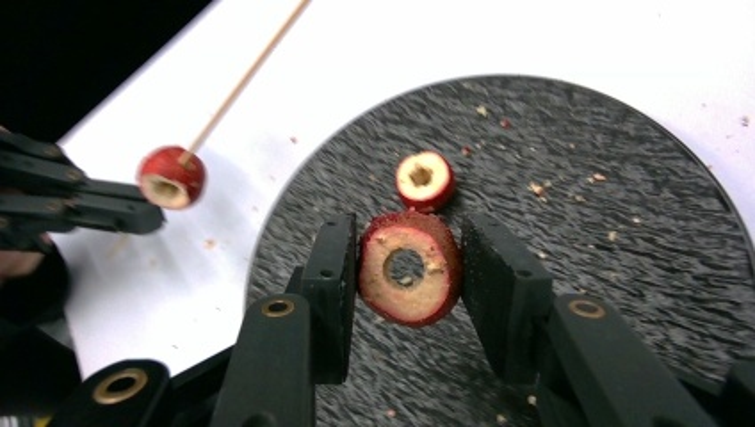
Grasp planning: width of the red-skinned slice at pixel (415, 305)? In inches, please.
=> about 1.0 in
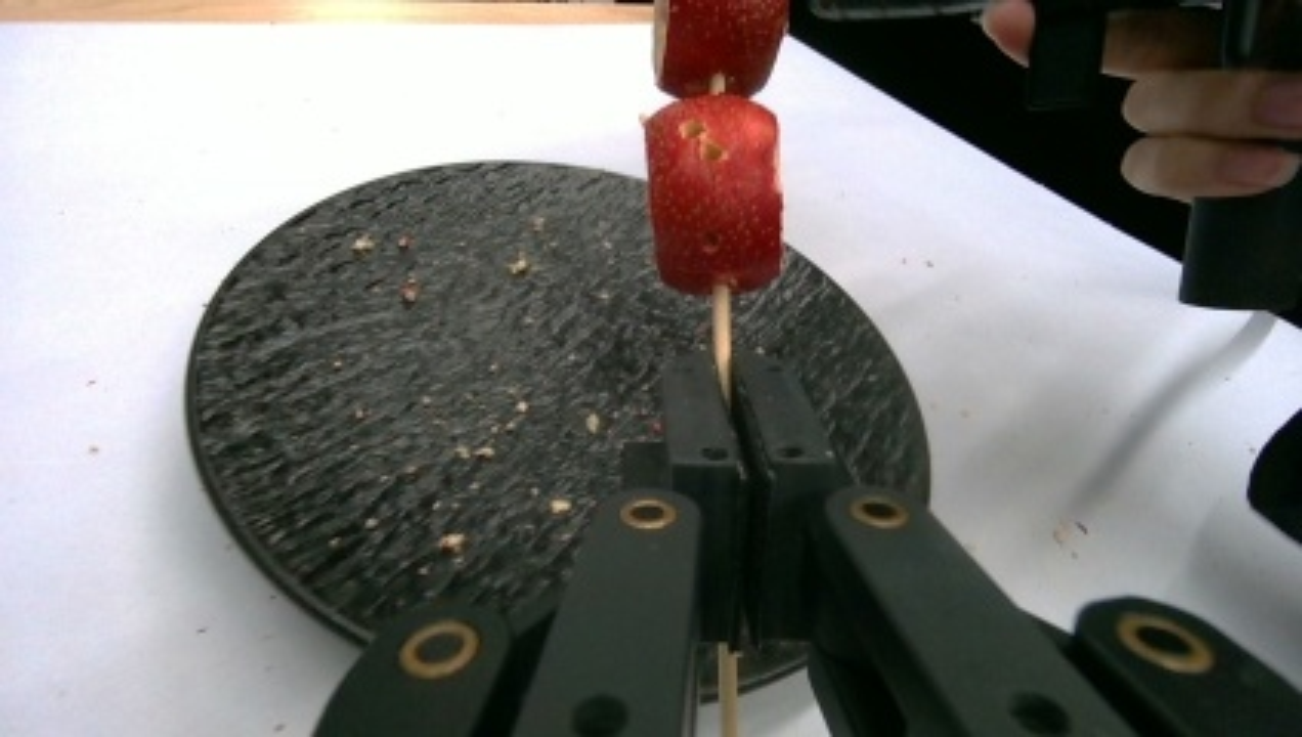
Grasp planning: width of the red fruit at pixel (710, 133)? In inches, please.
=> about 0.7 in
